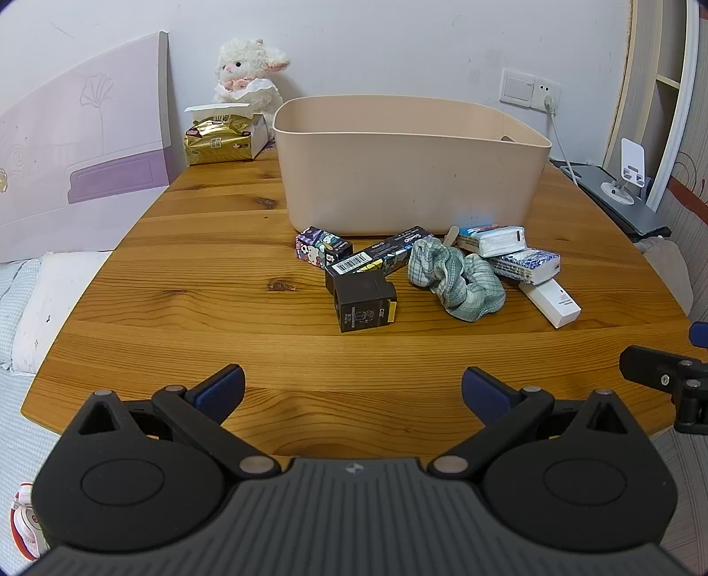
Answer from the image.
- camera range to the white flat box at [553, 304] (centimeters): 25.5
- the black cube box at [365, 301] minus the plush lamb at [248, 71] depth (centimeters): -28.0
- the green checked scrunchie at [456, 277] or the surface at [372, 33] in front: green checked scrunchie at [456, 277]
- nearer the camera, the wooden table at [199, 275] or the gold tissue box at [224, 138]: wooden table
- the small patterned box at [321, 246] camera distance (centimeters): 29.7
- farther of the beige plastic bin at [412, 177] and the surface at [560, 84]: surface at [560, 84]
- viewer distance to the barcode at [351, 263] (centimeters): 27.7
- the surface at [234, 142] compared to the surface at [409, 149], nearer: surface at [409, 149]
